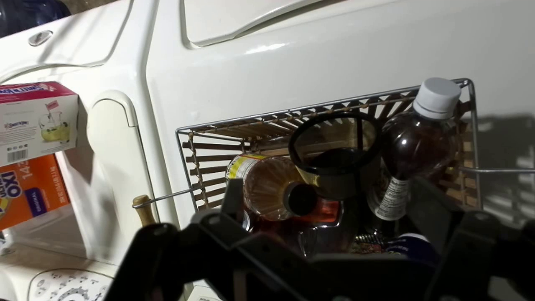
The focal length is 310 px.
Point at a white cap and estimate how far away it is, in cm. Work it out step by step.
Position in the image: (439, 93)
Endpoints: (429, 117), (444, 78)
Apparent span = √((444 − 429)² + (117 − 78)²) = 42 px
Actual span ≈ 3.4 cm
Depth = focal length × actual span / apparent span = 310 × 3.4 / 42 = 25.1 cm
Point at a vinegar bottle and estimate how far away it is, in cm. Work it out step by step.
Position in the image: (419, 146)
Endpoints: (382, 131), (432, 171)
Apparent span = √((432 − 382)² + (171 − 131)²) = 64 px
Actual span ≈ 5.6 cm
Depth = focal length × actual span / apparent span = 310 × 5.6 / 64 = 27.1 cm
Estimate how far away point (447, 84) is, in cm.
24.9
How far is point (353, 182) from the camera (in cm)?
27.3
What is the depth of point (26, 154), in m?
0.566
